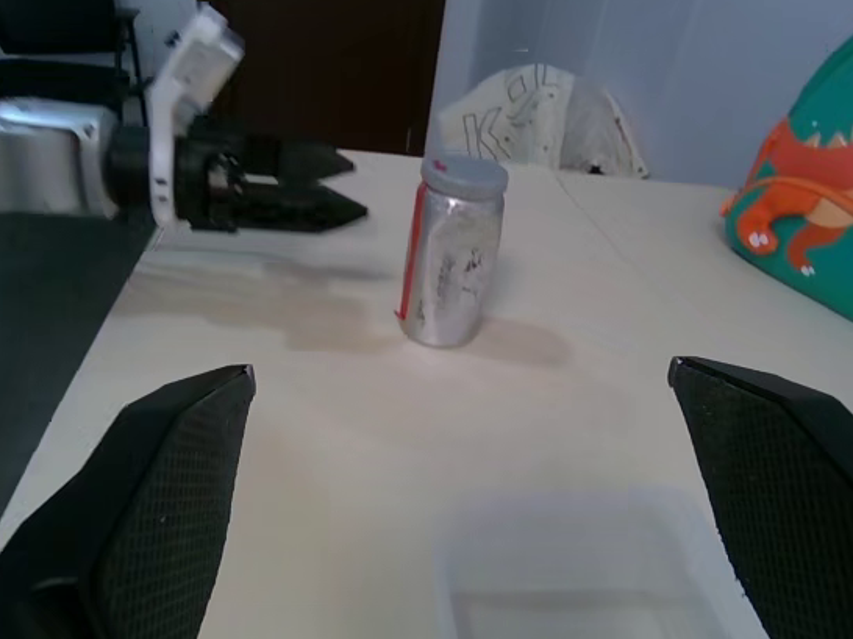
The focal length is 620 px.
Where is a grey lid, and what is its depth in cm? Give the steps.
Position in the image: (461, 177)
Opposite edges: (422, 171), (506, 183)
Apparent span = √((506 − 422)² + (183 − 171)²) = 85 px
Physical span ≈ 4.7 cm
Distance = focal length × physical span ÷ apparent span = 620 × 4.7 ÷ 85 = 34.3 cm
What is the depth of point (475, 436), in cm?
32.5
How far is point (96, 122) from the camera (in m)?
0.32
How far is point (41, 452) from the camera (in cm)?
26.8
